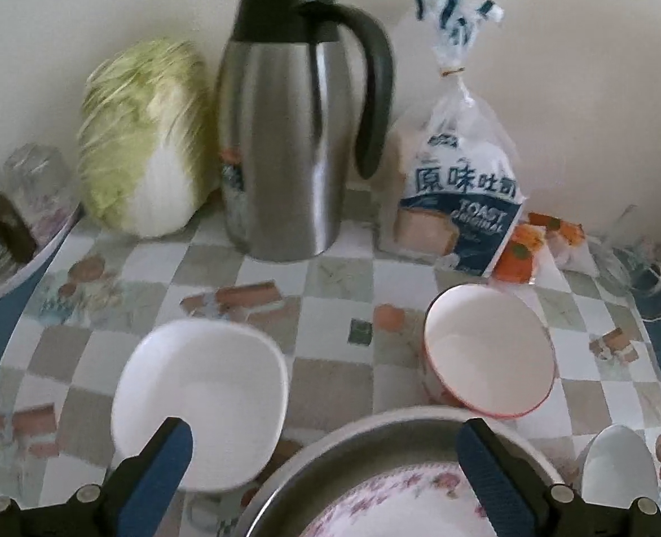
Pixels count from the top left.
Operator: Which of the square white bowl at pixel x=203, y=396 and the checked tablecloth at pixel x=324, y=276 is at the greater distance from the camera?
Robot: the checked tablecloth
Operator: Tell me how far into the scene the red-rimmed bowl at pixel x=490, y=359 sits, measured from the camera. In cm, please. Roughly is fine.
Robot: 27 cm
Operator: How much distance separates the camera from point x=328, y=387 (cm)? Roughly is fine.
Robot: 26 cm
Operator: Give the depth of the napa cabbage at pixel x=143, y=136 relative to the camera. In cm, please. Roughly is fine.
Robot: 25 cm
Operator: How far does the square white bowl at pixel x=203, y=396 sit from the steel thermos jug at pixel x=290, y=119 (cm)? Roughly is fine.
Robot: 23 cm
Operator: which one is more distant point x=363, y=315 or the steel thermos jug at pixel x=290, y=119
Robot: point x=363, y=315
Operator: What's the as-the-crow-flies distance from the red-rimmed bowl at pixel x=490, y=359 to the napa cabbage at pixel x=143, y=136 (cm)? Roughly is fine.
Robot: 35 cm
